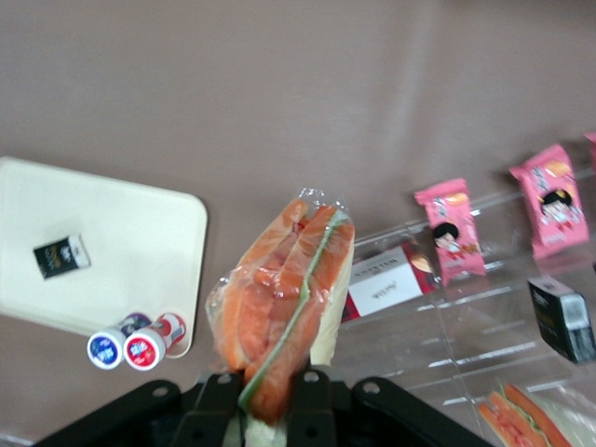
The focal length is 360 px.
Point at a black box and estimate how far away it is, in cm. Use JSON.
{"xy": [560, 307], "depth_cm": 34.5}
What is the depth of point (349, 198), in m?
0.504
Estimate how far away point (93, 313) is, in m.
0.599
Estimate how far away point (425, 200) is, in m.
0.426
